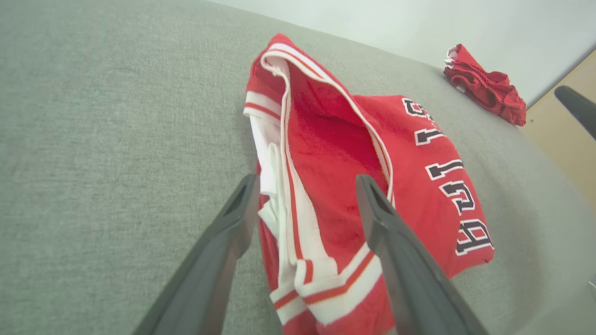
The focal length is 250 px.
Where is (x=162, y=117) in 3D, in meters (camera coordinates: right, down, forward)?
(-0.094, -0.035, 0.170)

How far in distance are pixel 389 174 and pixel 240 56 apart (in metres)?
0.188

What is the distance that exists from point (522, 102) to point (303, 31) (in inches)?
17.00

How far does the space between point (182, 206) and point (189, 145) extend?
0.044m

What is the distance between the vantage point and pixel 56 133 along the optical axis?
0.139 metres

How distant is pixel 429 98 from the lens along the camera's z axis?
1.210ft

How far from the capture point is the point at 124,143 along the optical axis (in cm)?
15.0

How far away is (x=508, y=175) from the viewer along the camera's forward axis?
0.316m

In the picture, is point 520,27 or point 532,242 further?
point 520,27

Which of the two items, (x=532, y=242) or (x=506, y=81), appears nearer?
(x=532, y=242)

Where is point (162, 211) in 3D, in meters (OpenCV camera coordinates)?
(-0.076, 0.025, 0.136)

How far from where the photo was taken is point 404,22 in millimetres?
663

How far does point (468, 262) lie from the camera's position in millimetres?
187

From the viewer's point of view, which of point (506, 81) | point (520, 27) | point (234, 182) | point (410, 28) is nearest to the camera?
point (234, 182)

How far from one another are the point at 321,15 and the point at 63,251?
66.2 centimetres

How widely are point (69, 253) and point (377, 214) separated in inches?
5.57

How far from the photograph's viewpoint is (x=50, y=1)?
214 millimetres

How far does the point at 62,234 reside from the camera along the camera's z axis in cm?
11.3

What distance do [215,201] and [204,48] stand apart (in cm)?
16.7

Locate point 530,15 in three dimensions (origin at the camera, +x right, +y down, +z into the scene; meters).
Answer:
(0.739, -0.486, 0.732)

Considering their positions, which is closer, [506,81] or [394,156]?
[394,156]

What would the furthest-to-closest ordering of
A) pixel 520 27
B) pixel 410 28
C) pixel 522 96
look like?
pixel 522 96 → pixel 520 27 → pixel 410 28

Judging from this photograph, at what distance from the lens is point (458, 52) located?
19.31 inches
